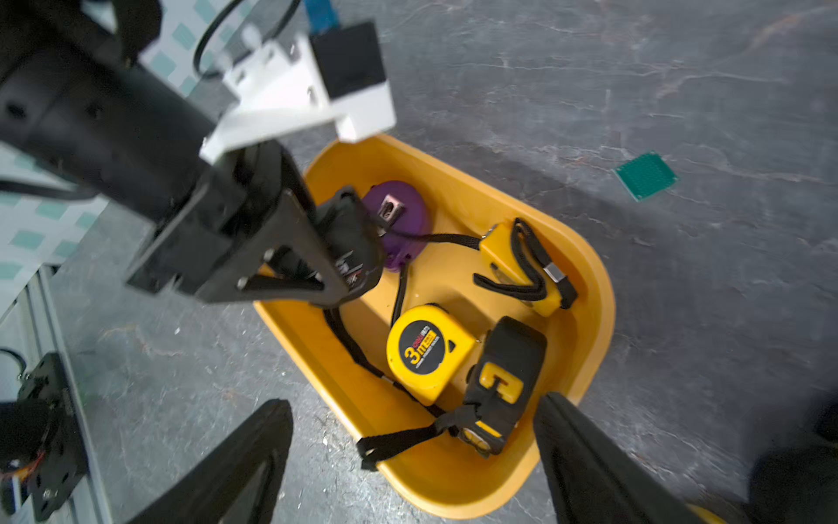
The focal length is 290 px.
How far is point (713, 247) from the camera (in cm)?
19.2
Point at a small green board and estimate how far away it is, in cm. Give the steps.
Location: (647, 175)
Edges: (637, 157), (655, 193)
Apparent size = √((655 − 637)² + (193 − 157)²) = 40 px
True size ≈ 2.9 cm
Depth = focal length × true size ÷ apparent size = 290 × 2.9 ÷ 40 = 21.0 cm
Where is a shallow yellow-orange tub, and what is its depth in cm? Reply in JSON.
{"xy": [455, 484], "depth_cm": 16.1}
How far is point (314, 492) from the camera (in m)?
0.237
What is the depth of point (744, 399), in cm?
16.7
